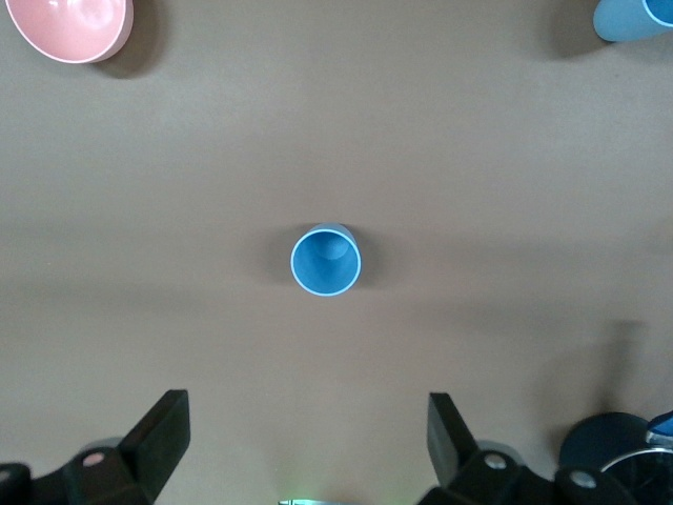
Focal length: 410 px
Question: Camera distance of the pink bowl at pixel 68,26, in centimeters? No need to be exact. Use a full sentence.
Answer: The distance between the lens and the pink bowl at pixel 68,26 is 49cm.

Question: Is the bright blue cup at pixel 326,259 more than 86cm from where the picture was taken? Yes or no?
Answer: No

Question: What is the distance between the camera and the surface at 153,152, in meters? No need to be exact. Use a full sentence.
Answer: The z-distance from the camera to the surface at 153,152 is 0.54m.

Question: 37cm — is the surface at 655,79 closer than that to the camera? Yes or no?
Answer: No

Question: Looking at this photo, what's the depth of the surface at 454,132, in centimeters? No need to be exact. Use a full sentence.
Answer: In camera coordinates, the surface at 454,132 has a depth of 51cm.

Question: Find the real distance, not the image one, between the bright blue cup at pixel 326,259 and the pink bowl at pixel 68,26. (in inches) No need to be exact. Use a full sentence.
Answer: The distance from the bright blue cup at pixel 326,259 to the pink bowl at pixel 68,26 is 17in.

